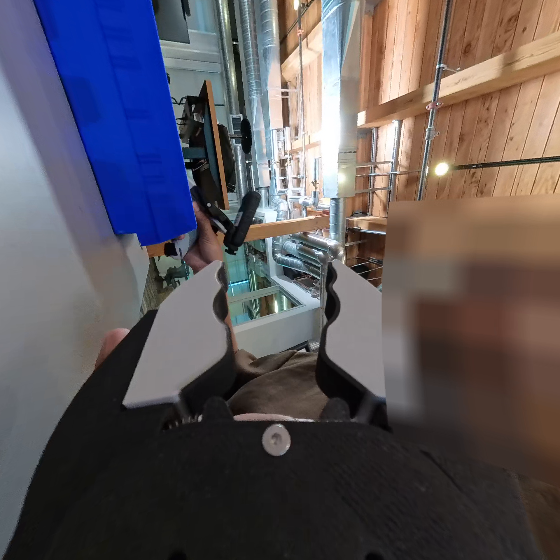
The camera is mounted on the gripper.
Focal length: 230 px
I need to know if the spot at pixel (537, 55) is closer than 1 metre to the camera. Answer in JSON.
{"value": false}
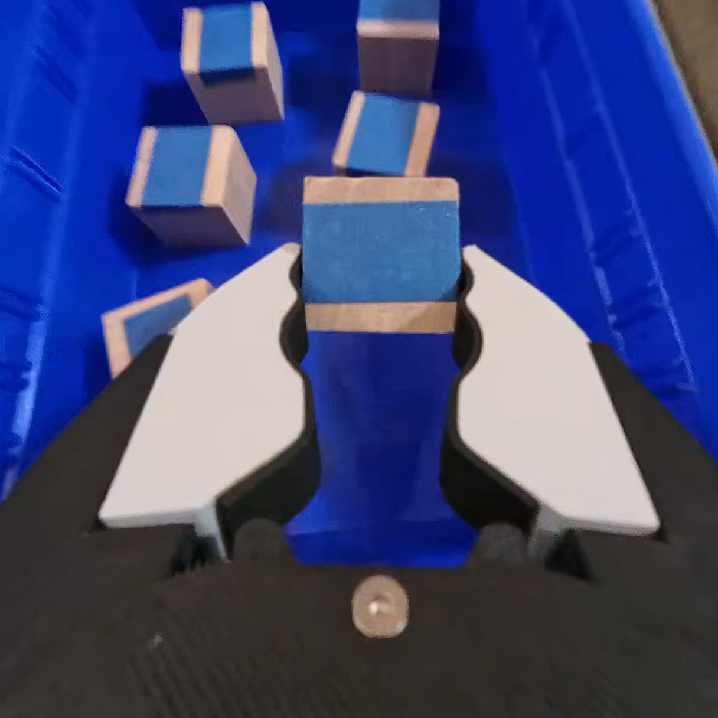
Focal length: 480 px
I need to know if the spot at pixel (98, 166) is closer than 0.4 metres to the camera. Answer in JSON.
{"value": true}
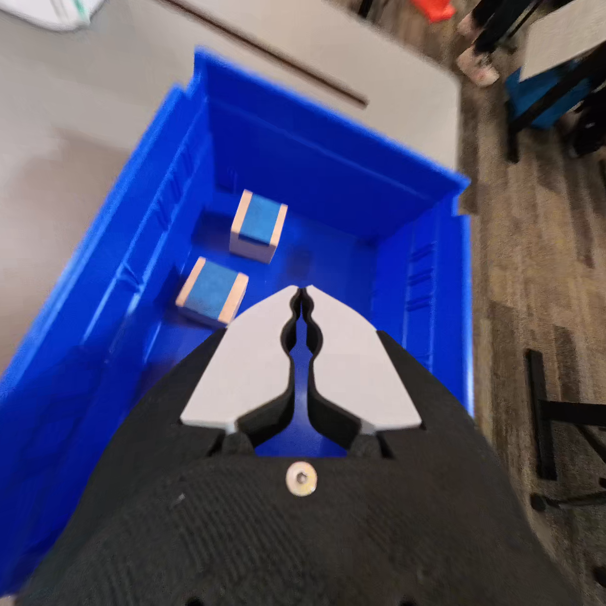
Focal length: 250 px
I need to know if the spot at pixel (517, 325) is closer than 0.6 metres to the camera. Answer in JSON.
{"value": false}
